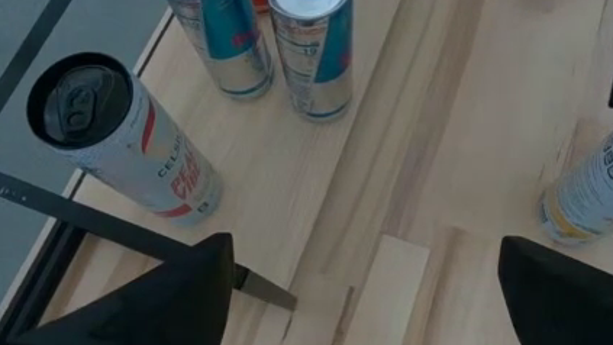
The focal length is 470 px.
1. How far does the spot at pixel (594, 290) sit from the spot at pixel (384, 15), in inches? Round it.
15 inches
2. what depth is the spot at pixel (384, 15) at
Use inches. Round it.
17 inches
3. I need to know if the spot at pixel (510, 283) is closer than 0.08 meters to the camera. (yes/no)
no
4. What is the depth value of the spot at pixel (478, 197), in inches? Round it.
16 inches
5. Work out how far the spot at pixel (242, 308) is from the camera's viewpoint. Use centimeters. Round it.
39 centimeters
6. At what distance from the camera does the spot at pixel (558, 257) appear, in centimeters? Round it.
9 centimeters
